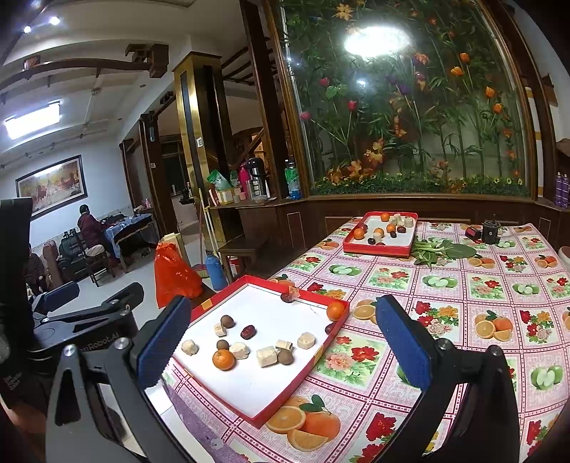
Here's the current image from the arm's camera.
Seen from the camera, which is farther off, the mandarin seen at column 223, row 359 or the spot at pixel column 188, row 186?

spot at pixel column 188, row 186

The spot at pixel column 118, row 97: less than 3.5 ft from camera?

no

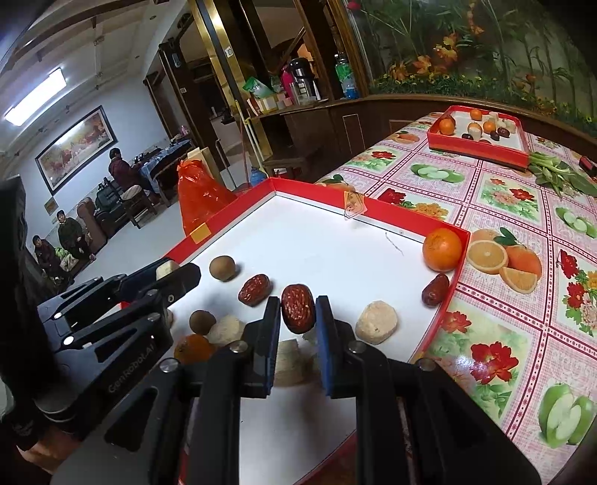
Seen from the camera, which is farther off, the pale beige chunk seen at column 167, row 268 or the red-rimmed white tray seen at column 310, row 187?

red-rimmed white tray

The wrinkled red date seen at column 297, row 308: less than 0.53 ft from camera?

yes

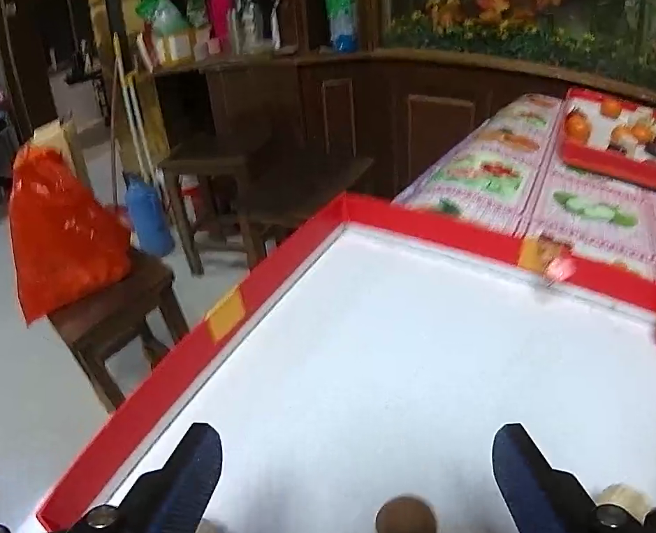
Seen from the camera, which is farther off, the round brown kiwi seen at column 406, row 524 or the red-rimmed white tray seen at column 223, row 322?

red-rimmed white tray

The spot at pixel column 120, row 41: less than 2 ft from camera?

no

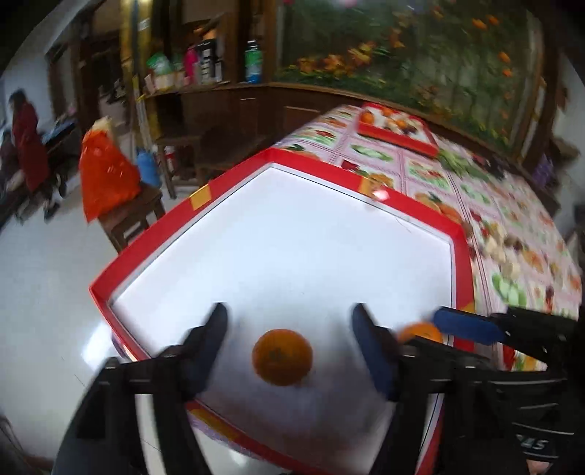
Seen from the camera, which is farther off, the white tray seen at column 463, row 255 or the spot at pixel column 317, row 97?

spot at pixel column 317, row 97

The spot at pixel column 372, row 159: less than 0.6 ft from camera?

no

